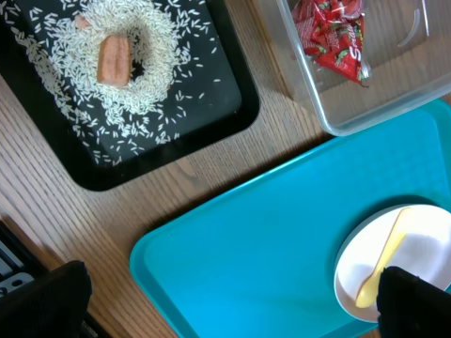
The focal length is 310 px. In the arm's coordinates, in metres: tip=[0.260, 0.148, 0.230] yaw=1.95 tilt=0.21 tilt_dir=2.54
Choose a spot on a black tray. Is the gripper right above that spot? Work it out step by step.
Black tray: at (209, 125)
Spot straight below the gripper: (195, 126)
Gap right in the image ≈ 0.014 m
Gap up in the image ≈ 0.001 m
Image right, in the arm's axes = (cos(yaw), sin(yaw)) = (cos(1.95), sin(1.95)) = (-0.370, 0.929)
Image up, in the arm's axes = (-sin(yaw), cos(yaw)) = (-0.929, -0.370)
Move = gap right · image right + gap up · image up = 0.014 · (-0.370, 0.929) + 0.001 · (-0.929, -0.370) = (-0.006, 0.013) m
Target = tip + move = (0.260, 0.148) + (-0.006, 0.013) = (0.254, 0.161) m
Length of the move = √((-0.006)² + 0.013²) = 0.014 m
Lined up (within 0.02 m)? 0.014 < 0.02, so yes
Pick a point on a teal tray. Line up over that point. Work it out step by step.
Teal tray: at (232, 267)
Spot straight below the gripper: (195, 126)
Gap right in the image ≈ 0.039 m
Gap up in the image ≈ -0.179 m
Image right, in the arm's axes = (cos(yaw), sin(yaw)) = (cos(1.95), sin(1.95)) = (-0.370, 0.929)
Image up, in the arm's axes = (-sin(yaw), cos(yaw)) = (-0.929, -0.370)
Move = gap right · image right + gap up · image up = 0.039 · (-0.370, 0.929) + (-0.179) · (-0.929, -0.370) = (0.152, 0.102) m
Target = tip + move = (0.260, 0.148) + (0.152, 0.102) = (0.412, 0.250) m
Length of the move = √(0.152² + 0.102²) = 0.183 m
Lined up already (within 0.02 m)? 0.183 ≥ 0.02, so no
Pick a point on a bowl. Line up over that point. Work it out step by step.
Bowl: at (428, 254)
Spot straight below the gripper: (195, 126)
Gap right in the image ≈ 0.316 m
Gap up in the image ≈ -0.187 m
Image right, in the arm's axes = (cos(yaw), sin(yaw)) = (cos(1.95), sin(1.95)) = (-0.370, 0.929)
Image up, in the arm's axes = (-sin(yaw), cos(yaw)) = (-0.929, -0.370)
Move = gap right · image right + gap up · image up = 0.316 · (-0.370, 0.929) + (-0.187) · (-0.929, -0.370) = (0.057, 0.363) m
Target = tip + move = (0.260, 0.148) + (0.057, 0.363) = (0.317, 0.511) m
Length of the move = √(0.057² + 0.363²) = 0.367 m
Lined up already (within 0.02 m)? 0.367 ≥ 0.02, so no
